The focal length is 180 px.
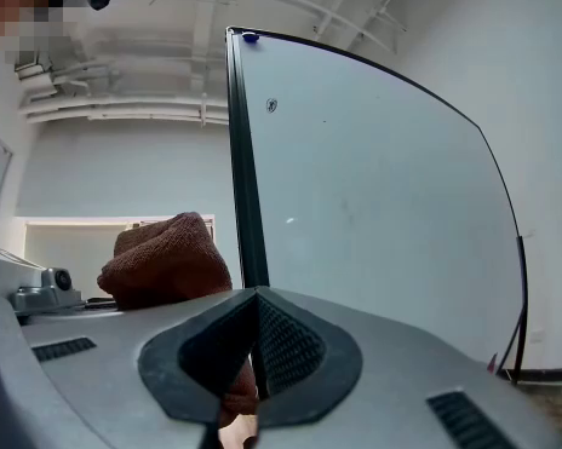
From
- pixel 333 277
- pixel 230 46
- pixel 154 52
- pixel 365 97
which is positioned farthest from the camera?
pixel 154 52

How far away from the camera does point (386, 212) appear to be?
21.4 cm

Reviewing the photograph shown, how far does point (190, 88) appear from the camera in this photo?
176.5 cm

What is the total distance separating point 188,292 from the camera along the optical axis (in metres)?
0.105

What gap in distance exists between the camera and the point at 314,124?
20.8cm

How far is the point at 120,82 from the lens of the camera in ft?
3.505

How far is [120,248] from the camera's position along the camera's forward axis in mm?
105

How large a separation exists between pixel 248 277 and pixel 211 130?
2.137m

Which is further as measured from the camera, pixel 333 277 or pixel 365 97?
pixel 365 97

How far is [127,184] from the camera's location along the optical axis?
1428 mm

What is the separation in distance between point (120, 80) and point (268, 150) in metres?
2.213

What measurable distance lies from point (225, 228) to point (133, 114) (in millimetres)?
1478

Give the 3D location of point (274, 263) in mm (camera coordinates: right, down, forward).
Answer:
(-5, 33, 157)

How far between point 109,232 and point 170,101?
1412 millimetres

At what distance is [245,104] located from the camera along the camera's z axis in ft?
0.602

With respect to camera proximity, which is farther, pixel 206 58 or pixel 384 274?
pixel 206 58

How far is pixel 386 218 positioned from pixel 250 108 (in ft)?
0.689

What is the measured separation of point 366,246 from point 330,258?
0.049 meters

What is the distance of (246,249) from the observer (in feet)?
0.512

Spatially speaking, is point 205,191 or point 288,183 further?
point 205,191

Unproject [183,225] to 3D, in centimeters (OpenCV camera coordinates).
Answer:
(-6.1, 0.2, 10.5)

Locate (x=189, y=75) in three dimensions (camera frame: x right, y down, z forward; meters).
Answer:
(-1.097, -1.833, 1.638)

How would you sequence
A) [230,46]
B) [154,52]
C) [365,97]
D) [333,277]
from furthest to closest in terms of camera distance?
[154,52] → [365,97] → [230,46] → [333,277]
